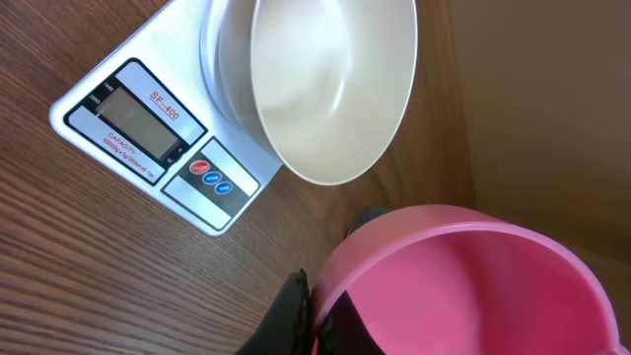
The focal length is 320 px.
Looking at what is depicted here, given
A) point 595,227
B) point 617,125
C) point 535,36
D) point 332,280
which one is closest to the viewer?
point 332,280

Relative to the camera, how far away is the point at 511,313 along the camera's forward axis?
10.2cm

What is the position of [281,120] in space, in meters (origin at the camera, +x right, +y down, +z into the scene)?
(-0.029, -0.047, 0.262)

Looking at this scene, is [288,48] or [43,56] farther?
[288,48]

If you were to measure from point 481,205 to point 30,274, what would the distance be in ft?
3.077

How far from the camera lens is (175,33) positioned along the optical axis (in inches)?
7.95

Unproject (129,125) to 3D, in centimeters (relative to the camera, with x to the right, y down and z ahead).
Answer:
(-11.8, -3.3, 20.1)

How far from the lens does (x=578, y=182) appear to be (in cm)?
62.3

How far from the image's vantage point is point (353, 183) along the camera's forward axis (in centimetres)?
43.2

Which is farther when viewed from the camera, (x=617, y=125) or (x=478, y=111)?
(x=478, y=111)

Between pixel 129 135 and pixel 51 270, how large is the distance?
104mm

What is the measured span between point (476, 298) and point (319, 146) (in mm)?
186

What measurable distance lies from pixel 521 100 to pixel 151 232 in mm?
598

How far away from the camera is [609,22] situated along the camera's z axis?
1.283ft

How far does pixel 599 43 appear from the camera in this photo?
1.361 ft

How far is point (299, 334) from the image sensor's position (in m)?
0.068

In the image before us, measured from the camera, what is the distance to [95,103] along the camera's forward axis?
0.185 meters

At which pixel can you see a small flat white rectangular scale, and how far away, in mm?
(148, 124), 208 mm
